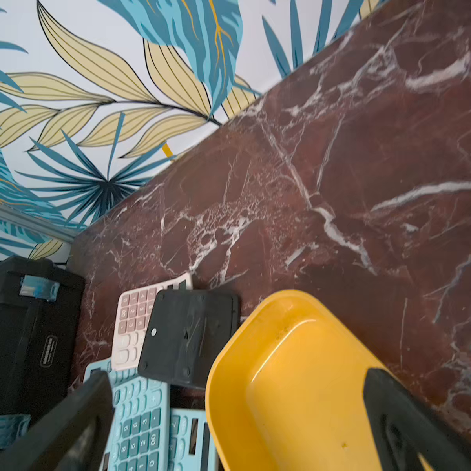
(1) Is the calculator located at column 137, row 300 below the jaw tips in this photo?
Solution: No.
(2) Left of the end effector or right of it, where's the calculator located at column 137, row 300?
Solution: Left.
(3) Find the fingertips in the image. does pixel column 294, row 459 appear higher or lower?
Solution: Lower.
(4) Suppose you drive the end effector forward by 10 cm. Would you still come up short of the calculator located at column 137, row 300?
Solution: Yes.
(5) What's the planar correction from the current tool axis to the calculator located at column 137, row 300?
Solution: Left by 17.4 cm, then down by 21.2 cm.
